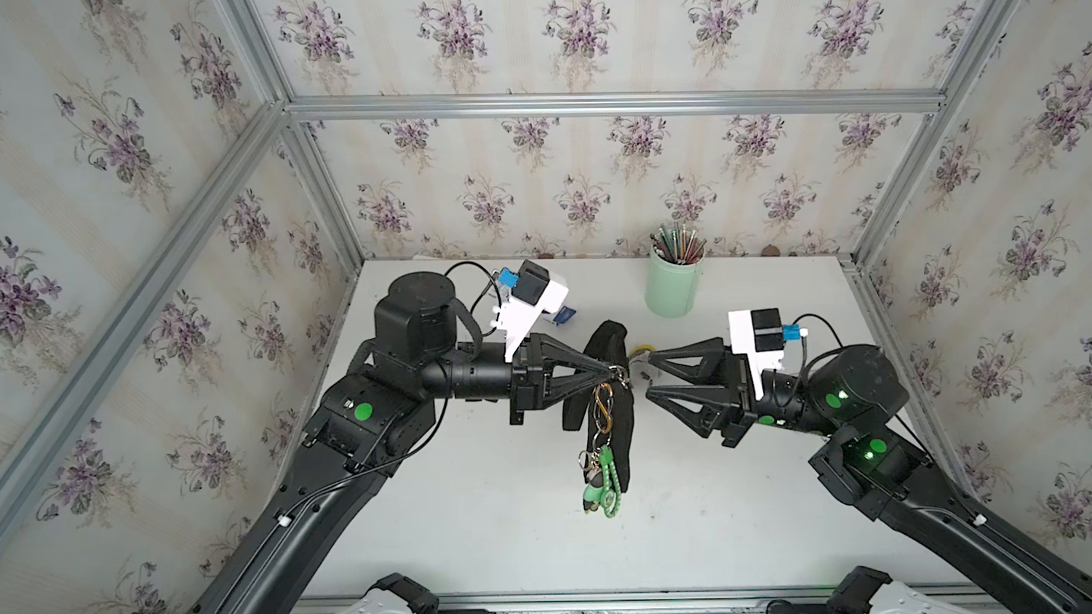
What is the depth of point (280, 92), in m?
0.93
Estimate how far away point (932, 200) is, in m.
1.05
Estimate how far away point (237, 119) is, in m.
0.87
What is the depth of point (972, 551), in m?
0.46
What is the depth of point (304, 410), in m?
1.03
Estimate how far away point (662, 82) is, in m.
0.97
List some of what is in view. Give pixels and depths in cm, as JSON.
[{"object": "green pencil cup", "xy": [671, 292], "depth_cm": 111.8}, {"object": "coloured pencils bunch", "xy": [680, 245], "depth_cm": 107.3}, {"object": "aluminium frame profile", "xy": [797, 97], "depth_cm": 96.4}]
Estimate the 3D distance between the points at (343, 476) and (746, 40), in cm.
90.0
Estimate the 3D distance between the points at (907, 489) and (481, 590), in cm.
60.8
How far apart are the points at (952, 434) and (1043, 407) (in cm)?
20.8
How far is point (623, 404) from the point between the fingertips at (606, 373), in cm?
4.2
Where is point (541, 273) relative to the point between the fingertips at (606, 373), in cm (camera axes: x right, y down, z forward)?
-6.2, -10.1, -5.8
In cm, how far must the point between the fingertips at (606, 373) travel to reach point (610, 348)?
17.1
